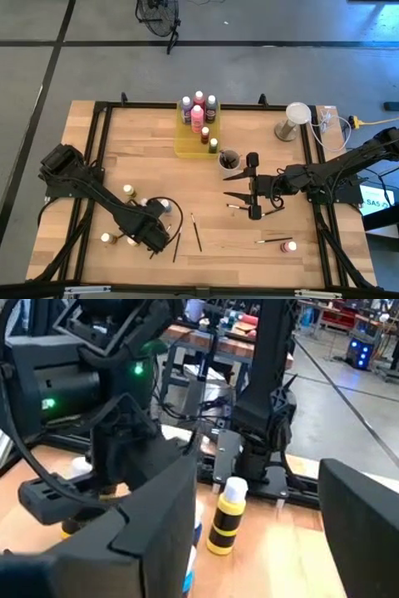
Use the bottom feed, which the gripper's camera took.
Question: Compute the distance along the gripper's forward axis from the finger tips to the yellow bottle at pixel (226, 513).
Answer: About 0.309 m, forward only.

